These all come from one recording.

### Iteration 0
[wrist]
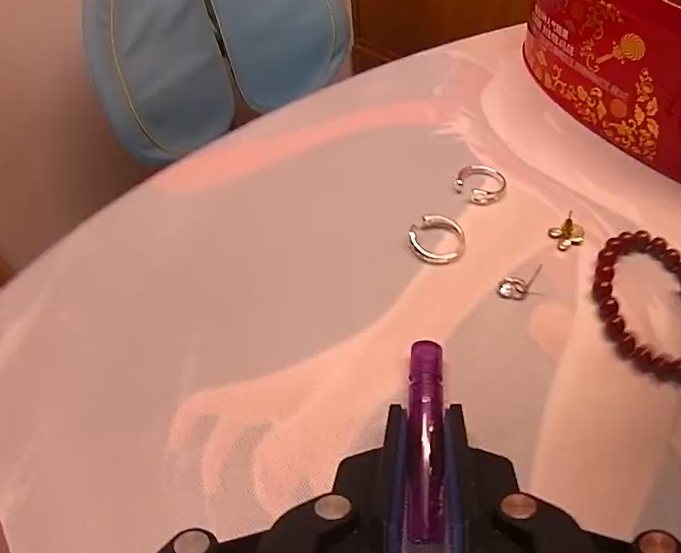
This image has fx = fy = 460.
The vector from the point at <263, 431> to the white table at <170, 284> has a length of 3.0 in.

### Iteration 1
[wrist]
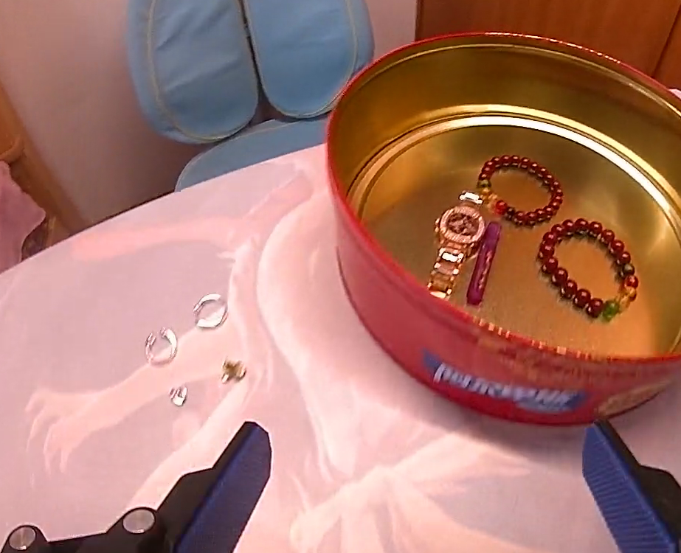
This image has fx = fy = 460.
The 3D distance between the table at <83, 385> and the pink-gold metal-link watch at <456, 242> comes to 10.0 in.
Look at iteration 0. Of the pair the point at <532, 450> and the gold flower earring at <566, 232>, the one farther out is the gold flower earring at <566, 232>.

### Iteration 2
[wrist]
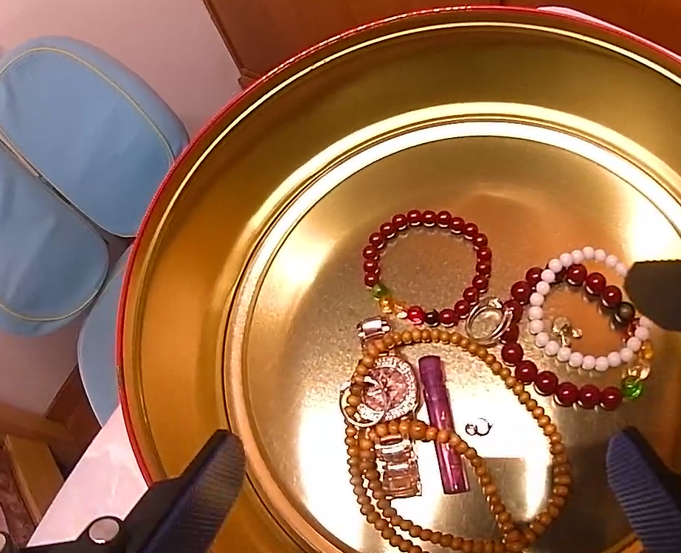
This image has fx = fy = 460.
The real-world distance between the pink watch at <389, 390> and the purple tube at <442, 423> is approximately 1.1 in.
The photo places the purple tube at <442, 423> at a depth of 6.9 in.
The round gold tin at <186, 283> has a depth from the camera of 7.9 in.
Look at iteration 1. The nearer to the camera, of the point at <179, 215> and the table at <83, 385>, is the table at <83, 385>.
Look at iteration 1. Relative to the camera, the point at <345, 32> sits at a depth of 28.6 in.
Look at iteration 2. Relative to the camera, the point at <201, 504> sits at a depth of 3.5 in.
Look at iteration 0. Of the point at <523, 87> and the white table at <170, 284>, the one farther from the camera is the point at <523, 87>.
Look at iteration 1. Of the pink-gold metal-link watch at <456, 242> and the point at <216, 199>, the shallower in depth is the pink-gold metal-link watch at <456, 242>.
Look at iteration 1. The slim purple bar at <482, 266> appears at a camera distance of 10.3 in.
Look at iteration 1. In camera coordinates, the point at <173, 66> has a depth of 26.7 in.
